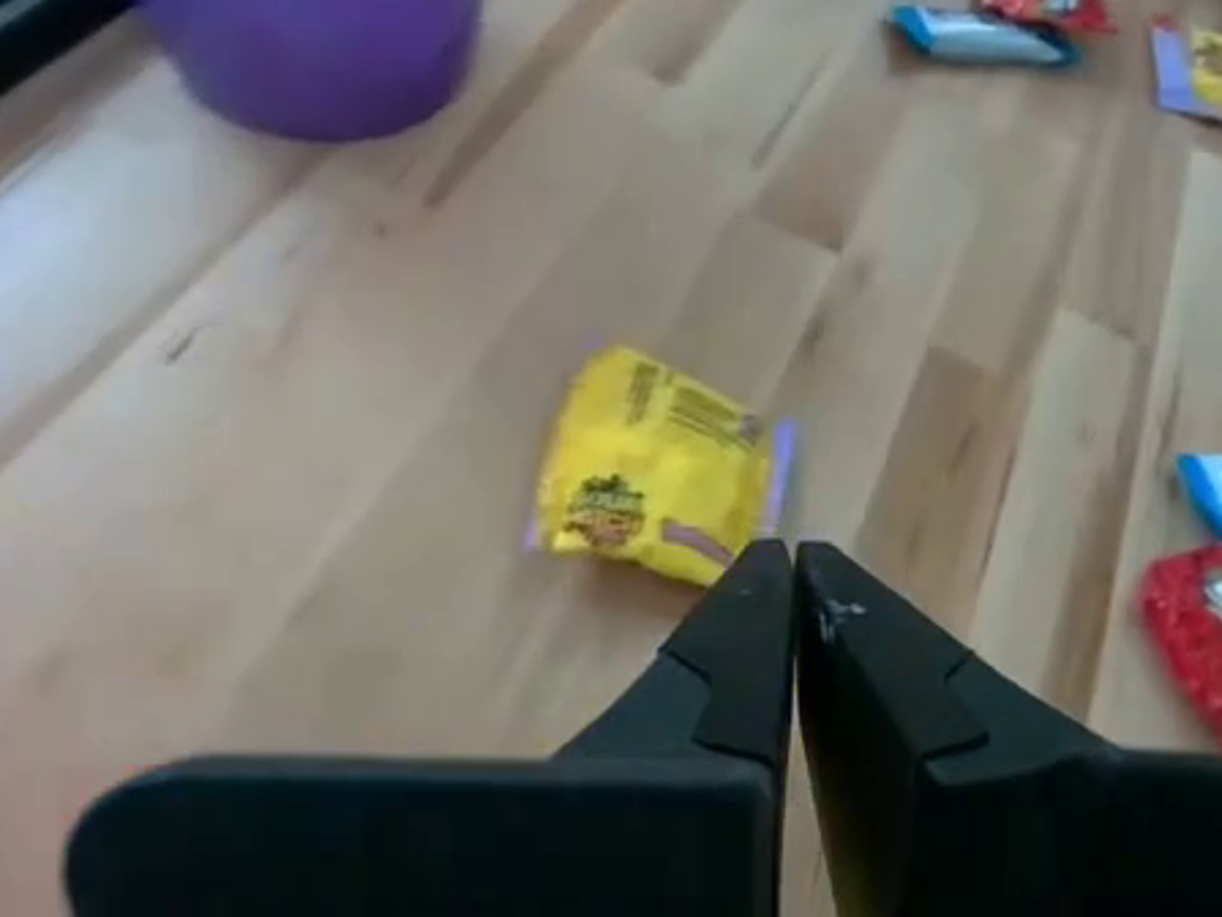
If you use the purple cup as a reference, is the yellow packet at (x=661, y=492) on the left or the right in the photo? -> right
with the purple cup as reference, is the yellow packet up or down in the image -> down
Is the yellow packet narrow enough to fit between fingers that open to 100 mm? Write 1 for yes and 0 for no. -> 1
